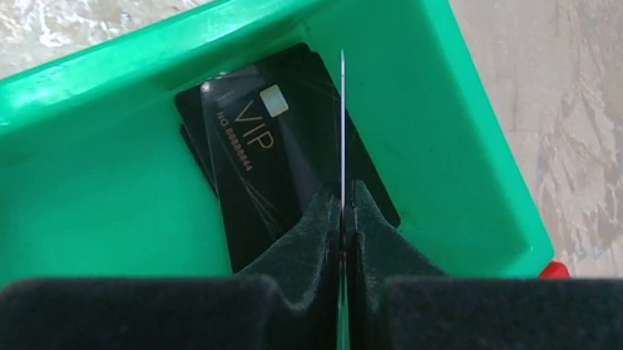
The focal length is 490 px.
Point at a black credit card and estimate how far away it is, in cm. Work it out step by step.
Pixel: (261, 124)
Edges: (208, 180), (338, 131)
Span in the image = √((338 − 208)² + (180 − 131)²) = 139 px
Physical span ≈ 5.6 cm
Distance from the camera = focal length × physical span ÷ span in the image = 490 × 5.6 ÷ 139 = 19.7 cm
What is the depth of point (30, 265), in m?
0.158
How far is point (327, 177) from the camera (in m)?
0.203
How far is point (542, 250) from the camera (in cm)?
16.6
